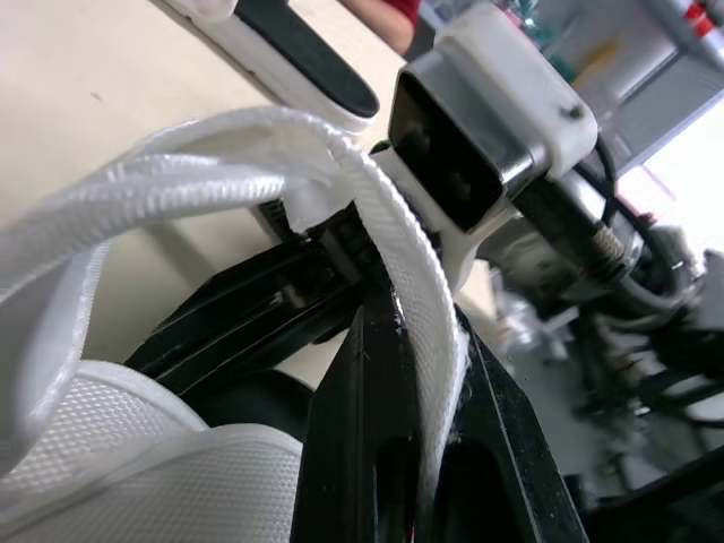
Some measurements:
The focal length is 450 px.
Input: Where along the depth axis is pixel (269, 71), counting from the camera? Answer in centimeters. Tell me briefly.
Output: The distance between the lens and pixel (269, 71) is 29.0 cm.
Input: Where along the depth axis is the white strap at (421, 296), counting from the camera? Answer in centimeters. Tell me briefly.
Output: The distance between the lens and the white strap at (421, 296) is 6.9 cm.
Input: Where along the depth axis is pixel (97, 412), counting from the camera? Answer in centimeters. Tell me briefly.
Output: The distance between the lens and pixel (97, 412) is 8.6 cm.
Input: Where along the depth axis is pixel (549, 263), counting from the camera? Answer in centimeters. Tell me briefly.
Output: The distance between the lens and pixel (549, 263) is 22.0 cm.
